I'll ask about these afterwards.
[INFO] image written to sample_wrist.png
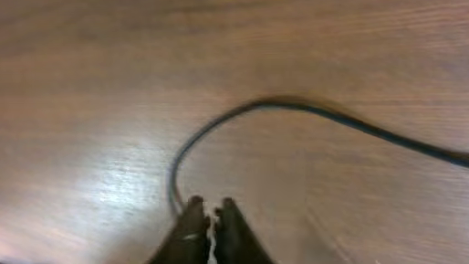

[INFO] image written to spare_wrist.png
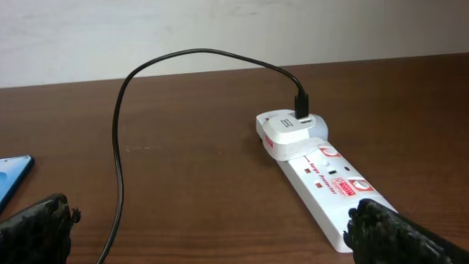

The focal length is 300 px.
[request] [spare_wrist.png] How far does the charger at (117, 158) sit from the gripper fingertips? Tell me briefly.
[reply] About 0.32 m straight-line.
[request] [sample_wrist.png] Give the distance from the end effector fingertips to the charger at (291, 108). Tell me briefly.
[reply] Close to 0.13 m.
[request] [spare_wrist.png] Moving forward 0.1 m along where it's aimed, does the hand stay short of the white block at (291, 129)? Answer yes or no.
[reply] yes
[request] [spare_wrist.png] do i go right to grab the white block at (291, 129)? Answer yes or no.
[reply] yes
